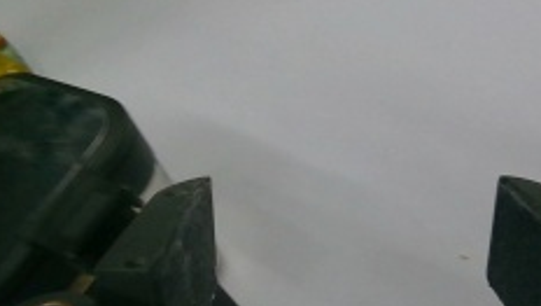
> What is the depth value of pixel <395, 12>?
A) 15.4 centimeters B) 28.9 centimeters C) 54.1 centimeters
B)
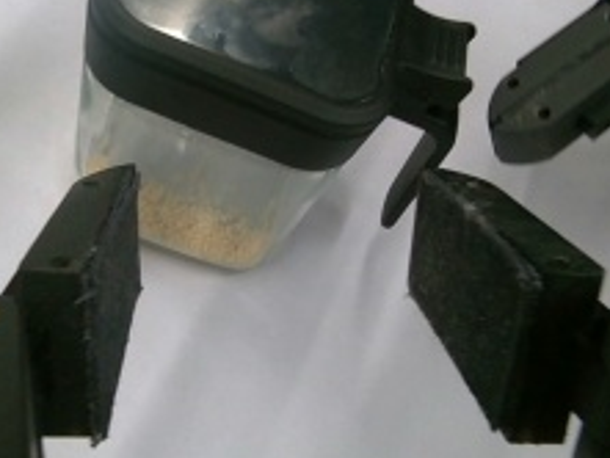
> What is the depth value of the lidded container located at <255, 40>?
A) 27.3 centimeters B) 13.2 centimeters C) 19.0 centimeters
B)
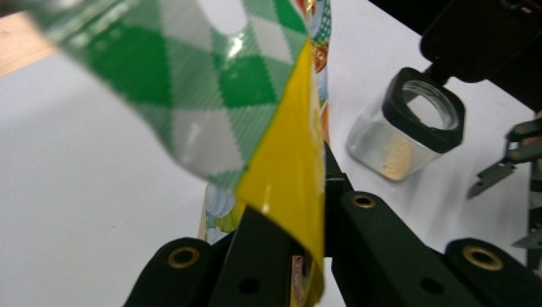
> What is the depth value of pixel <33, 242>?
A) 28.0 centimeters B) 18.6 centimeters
B)
